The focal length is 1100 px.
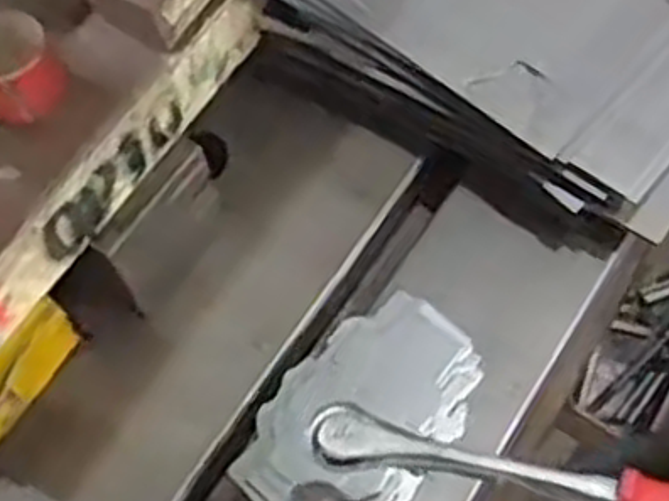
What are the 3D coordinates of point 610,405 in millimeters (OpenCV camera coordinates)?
(220, 124, 864)

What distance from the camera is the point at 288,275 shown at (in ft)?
2.073

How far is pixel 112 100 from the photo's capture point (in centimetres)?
54.7

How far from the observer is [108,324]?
63.7 cm

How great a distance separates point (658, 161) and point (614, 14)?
9.7 cm

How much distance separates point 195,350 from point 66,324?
0.076m

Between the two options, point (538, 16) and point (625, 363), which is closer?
point (538, 16)

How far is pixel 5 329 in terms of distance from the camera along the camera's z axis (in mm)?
530

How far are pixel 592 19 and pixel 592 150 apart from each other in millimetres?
90

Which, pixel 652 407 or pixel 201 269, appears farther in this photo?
pixel 652 407

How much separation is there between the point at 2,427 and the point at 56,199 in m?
0.127

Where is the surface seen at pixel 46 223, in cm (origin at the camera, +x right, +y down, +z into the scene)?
(-13.0, -1.3, 51.5)

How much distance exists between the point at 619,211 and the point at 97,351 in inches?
11.77

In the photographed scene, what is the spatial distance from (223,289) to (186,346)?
3.9 cm

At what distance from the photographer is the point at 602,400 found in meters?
0.869

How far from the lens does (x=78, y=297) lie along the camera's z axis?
637 mm

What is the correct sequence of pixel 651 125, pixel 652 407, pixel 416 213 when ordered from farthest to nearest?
1. pixel 652 407
2. pixel 416 213
3. pixel 651 125

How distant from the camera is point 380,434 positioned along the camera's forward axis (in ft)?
1.506

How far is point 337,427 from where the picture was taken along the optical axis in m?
0.464

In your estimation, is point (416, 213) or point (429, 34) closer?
point (429, 34)

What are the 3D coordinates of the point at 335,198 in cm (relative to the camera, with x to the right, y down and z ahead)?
(0.1, -3.1, 63.9)

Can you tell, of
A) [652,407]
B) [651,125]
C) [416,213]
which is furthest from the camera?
[652,407]

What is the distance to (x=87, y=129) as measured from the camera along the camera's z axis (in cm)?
54.2
